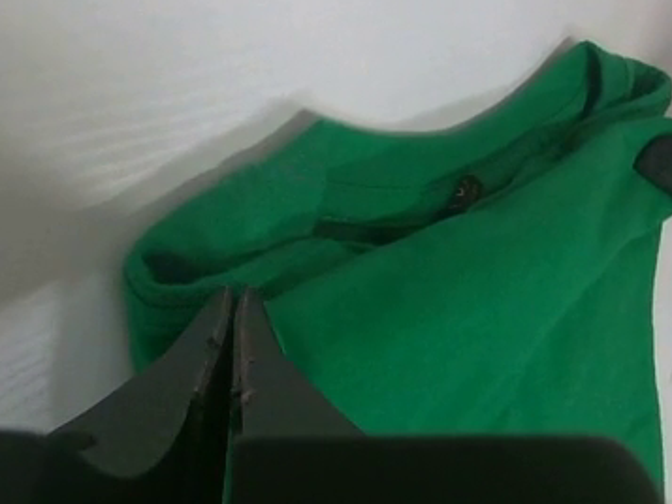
Out of the spot at (83,70) and the green t-shirt located at (490,286), which is closer in? I'd say the spot at (83,70).
Where along the depth axis is the spot at (603,202), counting from the camera? It's about 246 millimetres away.
From where the camera stands, is the spot at (4,337) or the spot at (648,284) closer? The spot at (4,337) is in front.
The spot at (177,363) or the spot at (21,365), farther from camera? The spot at (21,365) is further.
So how far away from us is the spot at (400,262) in this picture? The depth is 187 millimetres.
